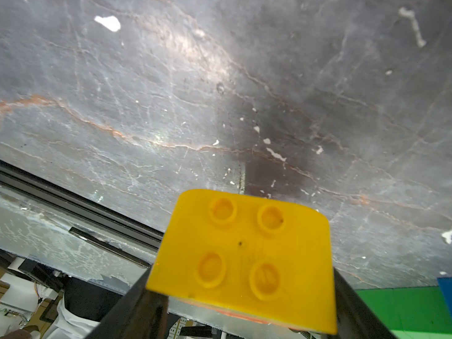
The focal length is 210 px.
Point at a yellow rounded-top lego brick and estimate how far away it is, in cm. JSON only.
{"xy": [243, 258], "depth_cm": 6.4}
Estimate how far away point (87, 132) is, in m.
0.141
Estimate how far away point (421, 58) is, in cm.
7.3
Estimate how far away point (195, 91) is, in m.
0.102
